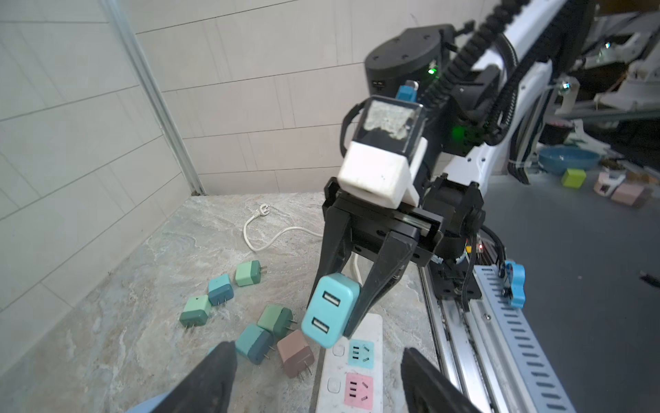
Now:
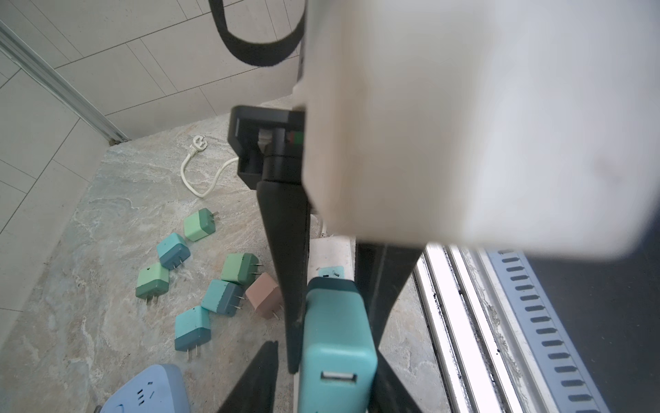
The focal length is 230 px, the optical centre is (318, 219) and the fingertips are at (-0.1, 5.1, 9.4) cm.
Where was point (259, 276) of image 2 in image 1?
[292, 332]
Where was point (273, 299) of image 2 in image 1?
[301, 357]
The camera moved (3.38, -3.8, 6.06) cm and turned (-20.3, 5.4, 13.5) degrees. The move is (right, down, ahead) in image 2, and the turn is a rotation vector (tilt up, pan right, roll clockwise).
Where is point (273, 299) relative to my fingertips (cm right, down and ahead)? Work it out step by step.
Same point in image 1: (301, 357)
Lens distortion: small, but non-square pixels can throw off triangulation
Estimated depth ≈ 31.8 cm
Right of the camera ≈ -6.2 cm
Down from the camera ≈ 10.2 cm
From the fingertips = (right, down, depth) - fingertips = (-6.2, 10.2, 31.8) - (-0.1, 5.1, 9.4) = (-6.1, 5.1, 22.4) cm
Would the fingertips close on that exact spot? no
